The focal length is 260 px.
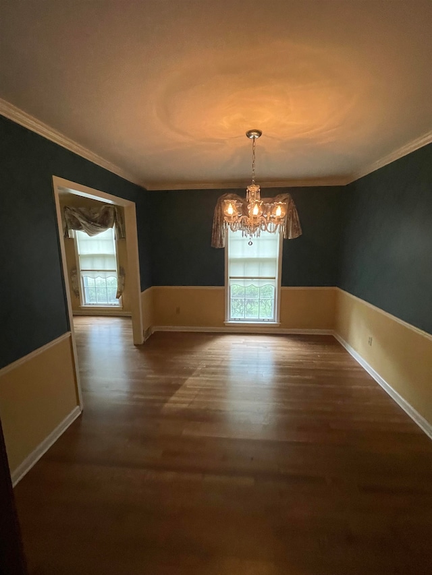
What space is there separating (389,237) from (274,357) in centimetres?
210

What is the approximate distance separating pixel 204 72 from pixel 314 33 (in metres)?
0.57

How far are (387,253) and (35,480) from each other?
3.85 m

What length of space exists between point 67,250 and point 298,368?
5.27 meters

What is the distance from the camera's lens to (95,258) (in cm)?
585

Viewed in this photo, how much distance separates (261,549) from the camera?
147cm

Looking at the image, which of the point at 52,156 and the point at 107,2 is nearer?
the point at 107,2

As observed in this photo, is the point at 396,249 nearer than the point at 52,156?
No

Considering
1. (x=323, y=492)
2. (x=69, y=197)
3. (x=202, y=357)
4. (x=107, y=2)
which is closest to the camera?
(x=107, y=2)

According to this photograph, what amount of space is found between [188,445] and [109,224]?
4.59 metres

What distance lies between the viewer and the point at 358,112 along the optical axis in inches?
73.4

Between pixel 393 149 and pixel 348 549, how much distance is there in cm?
330

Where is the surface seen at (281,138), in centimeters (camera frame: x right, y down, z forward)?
(60, -136, 239)

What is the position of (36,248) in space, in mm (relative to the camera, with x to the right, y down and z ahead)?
(-1401, -306, 2055)

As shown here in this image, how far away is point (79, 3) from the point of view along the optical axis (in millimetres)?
1001

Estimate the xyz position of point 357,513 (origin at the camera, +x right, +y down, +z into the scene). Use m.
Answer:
(0.89, 1.42, 1.65)

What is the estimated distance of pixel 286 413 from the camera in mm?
2578

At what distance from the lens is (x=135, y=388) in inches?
120

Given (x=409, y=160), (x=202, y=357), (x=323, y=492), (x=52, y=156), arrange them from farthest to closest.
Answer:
(x=202, y=357)
(x=409, y=160)
(x=52, y=156)
(x=323, y=492)

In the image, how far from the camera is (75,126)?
204cm

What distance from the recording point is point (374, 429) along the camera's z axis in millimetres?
2369

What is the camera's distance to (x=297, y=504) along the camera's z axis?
5.62ft

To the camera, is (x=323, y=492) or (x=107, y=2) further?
(x=323, y=492)
